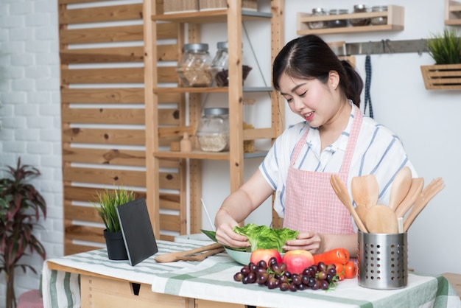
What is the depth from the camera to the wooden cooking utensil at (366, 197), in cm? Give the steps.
Edges: (357, 176), (364, 225)
Real size across the line of sight ≈ 14.2 cm
Size in the image = √((364 − 357)² + (225 − 176)²) = 49 px
Focal length ≈ 720 px
Distance = focal length × real size ÷ size in the image = 720 × 14.2 ÷ 49 = 208.7 cm
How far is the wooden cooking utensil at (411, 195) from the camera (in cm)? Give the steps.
Edges: (421, 177), (399, 217)
Real size across the line of sight ≈ 13.0 cm
Size in the image = √((421 − 399)² + (217 − 177)²) = 46 px
Distance = focal length × real size ÷ size in the image = 720 × 13.0 ÷ 46 = 203.5 cm
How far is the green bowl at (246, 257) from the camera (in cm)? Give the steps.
Edges: (224, 250), (283, 255)
Real size across the line of sight ≈ 18.7 cm
Size in the image = √((283 − 224)² + (255 − 250)²) = 59 px
Distance = focal length × real size ÷ size in the image = 720 × 18.7 ÷ 59 = 228.2 cm
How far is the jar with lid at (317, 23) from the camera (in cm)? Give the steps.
Edges: (317, 7), (317, 28)
Real size across the line of sight ≈ 10.5 cm
Size in the image = 28 − 7 = 21 px
Distance = focal length × real size ÷ size in the image = 720 × 10.5 ÷ 21 = 360.0 cm
